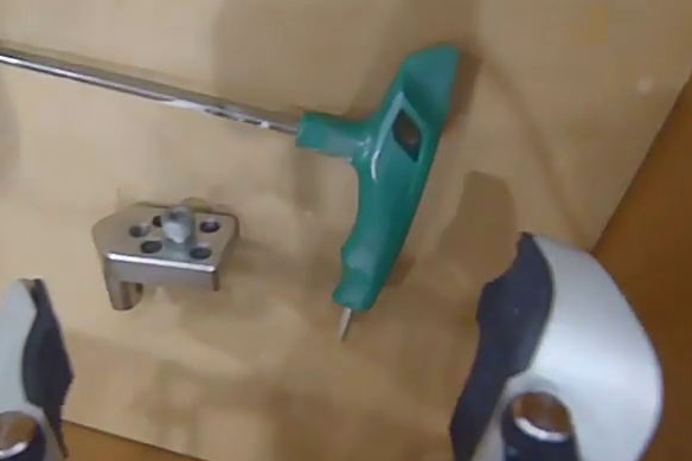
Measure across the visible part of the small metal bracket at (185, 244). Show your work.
True size ~ 4.1 cm
Edges: (102, 263), (237, 233)
Size in the image = sqrt((237 - 102)**2 + (263 - 233)**2) = 138 px
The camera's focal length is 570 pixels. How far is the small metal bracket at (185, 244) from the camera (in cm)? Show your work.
Distance = focal length * true size / size in the image = 570 * 4.1 / 138 = 16.9 cm
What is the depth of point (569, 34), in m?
0.147
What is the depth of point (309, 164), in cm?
17.2
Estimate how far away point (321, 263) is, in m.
0.187
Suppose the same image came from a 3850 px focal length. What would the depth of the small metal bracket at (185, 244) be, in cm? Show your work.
Distance = focal length * true size / size in the image = 3850 * 4.1 / 138 = 114.4 cm
